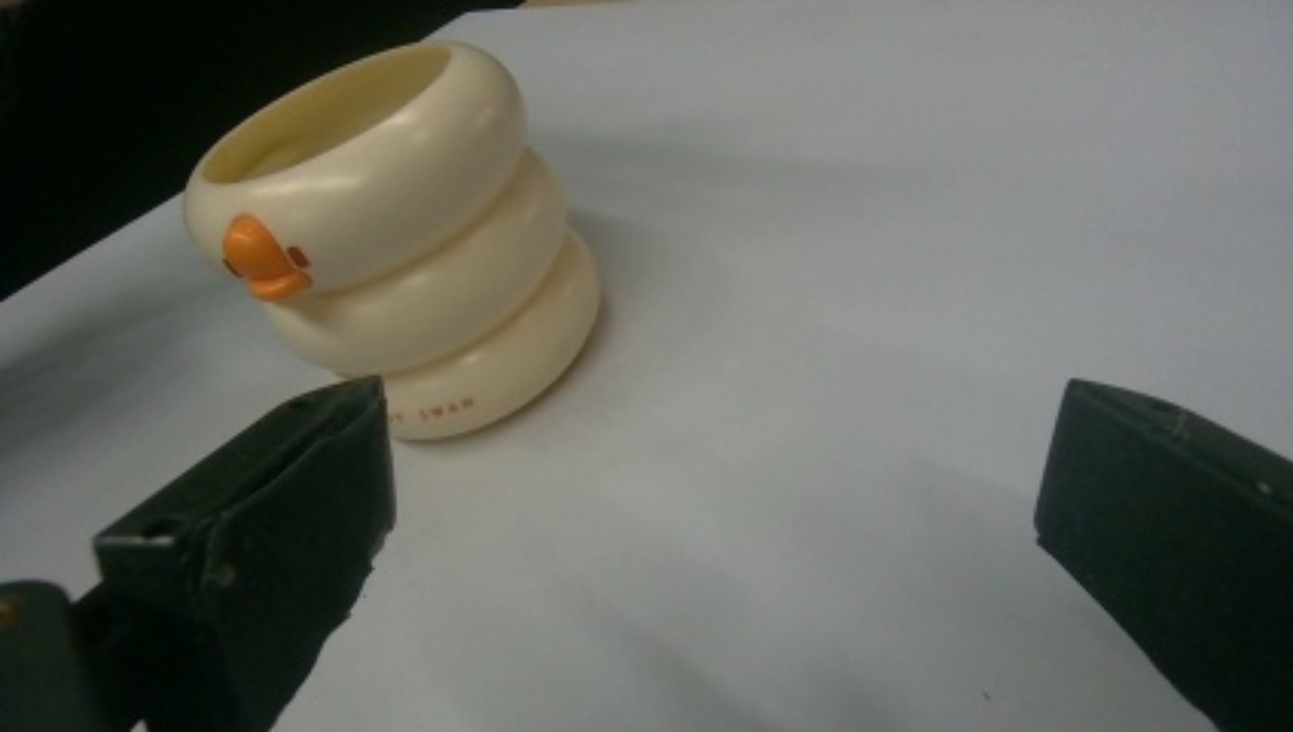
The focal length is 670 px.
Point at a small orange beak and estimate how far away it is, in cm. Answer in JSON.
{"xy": [257, 260], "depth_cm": 15.8}
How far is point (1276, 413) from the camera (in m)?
0.147
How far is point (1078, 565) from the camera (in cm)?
8.2
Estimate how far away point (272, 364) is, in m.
0.293
